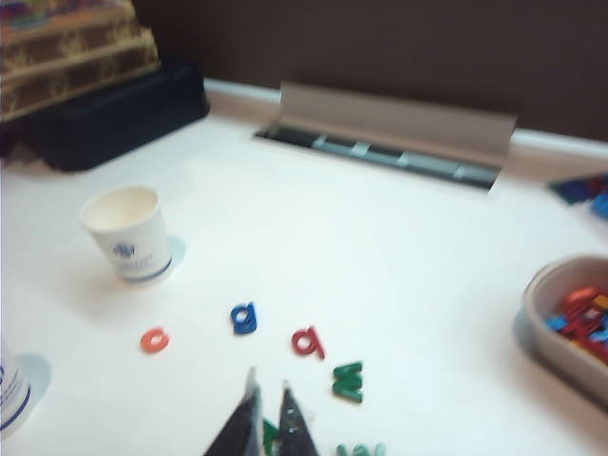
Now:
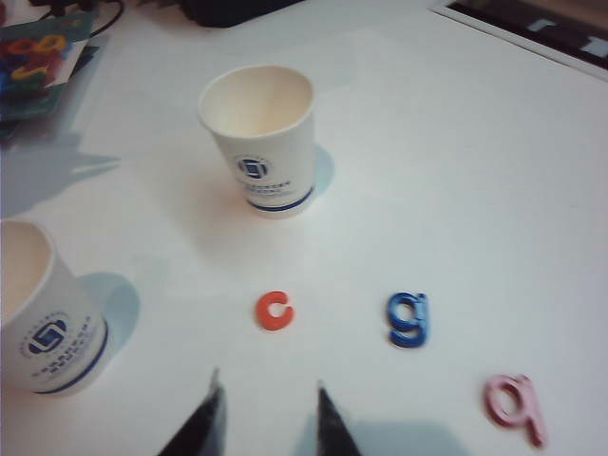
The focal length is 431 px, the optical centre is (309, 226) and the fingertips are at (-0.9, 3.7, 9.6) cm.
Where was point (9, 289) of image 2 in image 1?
out of view
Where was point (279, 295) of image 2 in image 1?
[157, 329]
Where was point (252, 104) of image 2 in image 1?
[117, 212]
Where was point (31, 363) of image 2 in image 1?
out of view
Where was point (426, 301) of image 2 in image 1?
[253, 305]
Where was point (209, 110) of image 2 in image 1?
[87, 218]
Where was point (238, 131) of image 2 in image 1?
[110, 226]
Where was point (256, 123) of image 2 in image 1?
[121, 221]
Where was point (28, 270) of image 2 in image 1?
out of view
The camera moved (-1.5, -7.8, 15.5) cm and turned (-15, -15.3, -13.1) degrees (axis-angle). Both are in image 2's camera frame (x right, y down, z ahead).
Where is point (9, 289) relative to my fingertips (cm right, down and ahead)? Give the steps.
In image 1: out of view, so can't triangulate
Depth by eye ≈ 24.1 cm
Right of the camera = (x - centre x) · depth / focal length = (9 - 309) · 24.1 / 431 = -16.8 cm
Down from the camera = (y - centre y) · depth / focal length = (289 - 226) · 24.1 / 431 = 3.5 cm
From the fingertips = (right, down, depth) - fingertips = (-16.8, 3.5, 24.1) - (-0.9, 3.7, 9.6) = (-15.9, -0.2, 14.5) cm
Would closing now pinch that exact spot? no
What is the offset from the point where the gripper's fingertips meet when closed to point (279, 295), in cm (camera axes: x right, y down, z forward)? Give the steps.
In image 1: (157, 329)
Lens distortion: small
Corrected for the turn = (157, 329) rotated by (15, 15.3, 13.1) degrees = (274, 191)
Shift in y = 191 - 295 = -104 px
Pixels from centre = 191 - 226 = -35 px
Depth = (focal length · move down - pixels from centre · move ahead) / shift = (431 · (-7.8) - (-35) · 15.5) / (-104) = (-3361.8 - (-542.5)) / (-104) = -2819.3 / (-104) = 27.1 cm
Right of the camera = (x - centre x) · depth / focal length = (279 - 309) · 27.1 / 431 = -1.9 cm
Down from the camera = (y - centre y) · depth / focal length = (295 - 226) · 27.1 / 431 = 4.3 cm
From the fingertips = (right, down, depth) - fingertips = (-1.9, 4.3, 27.1) - (-0.9, 3.7, 9.6) = (-1.0, 0.6, 17.5) cm
Would closing now pinch that exact spot? no
